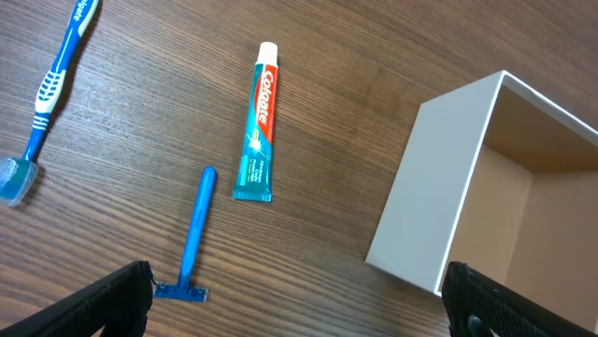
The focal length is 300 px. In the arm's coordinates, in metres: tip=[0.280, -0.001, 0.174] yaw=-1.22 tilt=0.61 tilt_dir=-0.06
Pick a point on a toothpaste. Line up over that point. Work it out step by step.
Toothpaste: pixel (252, 190)
Going straight down, the gripper lands at: (242, 226)
Gap right in the picture ≈ 0.008 m
Gap up in the picture ≈ 0.032 m
Picture right, in the arm's axes = (cos(yaw), sin(yaw)) = (cos(-1.22), sin(-1.22)) = (0.344, -0.939)
Picture up, in the arm's axes = (-sin(yaw), cos(yaw)) = (0.939, 0.344)
Move = gap right × picture right + gap up × picture up = 0.008 × (0.344, -0.939) + 0.032 × (0.939, 0.344) = (0.033, 0.003) m
Goal = tip + move = (0.280, -0.001) + (0.033, 0.003) = (0.313, 0.002) m
Length of the move = √(0.033² + 0.003²) = 0.033 m
Already lined up (within 0.02 m)? 0.033 ≥ 0.02, so no
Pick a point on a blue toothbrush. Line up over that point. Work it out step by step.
Blue toothbrush: pixel (20, 169)
Going straight down, the gripper lands at: (242, 226)
Gap right in the picture ≈ -0.164 m
Gap up in the picture ≈ 0.044 m
Picture right, in the arm's axes = (cos(yaw), sin(yaw)) = (cos(-1.22), sin(-1.22)) = (0.344, -0.939)
Picture up, in the arm's axes = (-sin(yaw), cos(yaw)) = (0.939, 0.344)
Move = gap right × picture right + gap up × picture up = -0.164 × (0.344, -0.939) + 0.044 × (0.939, 0.344) = (-0.015, 0.169) m
Goal = tip + move = (0.280, -0.001) + (-0.015, 0.169) = (0.265, 0.168) m
Length of the move = √((-0.015)² + 0.169²) = 0.170 m
Already lined up (within 0.02 m)? 0.170 ≥ 0.02, so no
